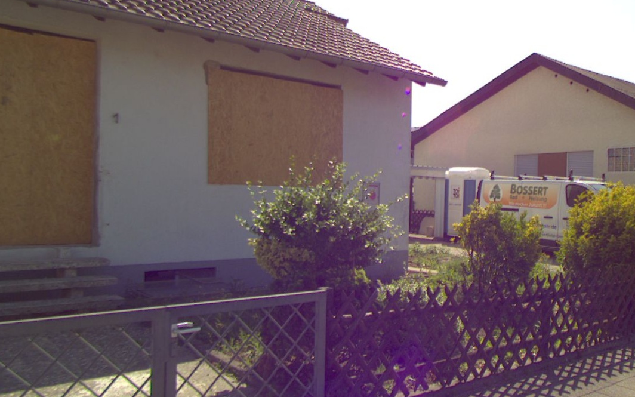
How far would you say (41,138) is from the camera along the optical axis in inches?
300

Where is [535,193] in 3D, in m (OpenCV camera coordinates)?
(5.58, -0.14, 14.62)

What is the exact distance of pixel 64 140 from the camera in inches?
305

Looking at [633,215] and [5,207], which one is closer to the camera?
[633,215]

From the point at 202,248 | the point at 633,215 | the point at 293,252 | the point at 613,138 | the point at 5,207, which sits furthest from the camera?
the point at 613,138

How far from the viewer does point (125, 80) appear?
25.9 ft

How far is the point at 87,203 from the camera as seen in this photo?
7892mm

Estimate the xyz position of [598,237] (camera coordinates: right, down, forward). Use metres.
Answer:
(3.55, 0.47, 7.12)

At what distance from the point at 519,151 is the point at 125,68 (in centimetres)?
1711

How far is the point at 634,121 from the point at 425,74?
38.7 feet

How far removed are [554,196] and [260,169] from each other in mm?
8489

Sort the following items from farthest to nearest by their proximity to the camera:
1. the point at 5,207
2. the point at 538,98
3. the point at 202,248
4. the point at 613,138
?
the point at 538,98 > the point at 613,138 > the point at 202,248 > the point at 5,207

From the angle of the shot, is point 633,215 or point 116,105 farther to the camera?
point 116,105

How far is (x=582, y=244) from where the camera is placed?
24.0 ft

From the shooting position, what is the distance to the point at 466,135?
23949 millimetres

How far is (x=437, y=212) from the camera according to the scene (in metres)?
20.1

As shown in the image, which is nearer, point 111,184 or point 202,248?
point 111,184

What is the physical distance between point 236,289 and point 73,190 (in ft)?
7.66

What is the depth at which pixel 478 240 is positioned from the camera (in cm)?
790

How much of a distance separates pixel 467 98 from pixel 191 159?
17.1m

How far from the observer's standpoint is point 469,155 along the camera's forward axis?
23825mm

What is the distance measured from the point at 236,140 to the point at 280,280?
4489mm

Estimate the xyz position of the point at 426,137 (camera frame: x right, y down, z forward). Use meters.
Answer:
(4.86, -2.63, 25.94)
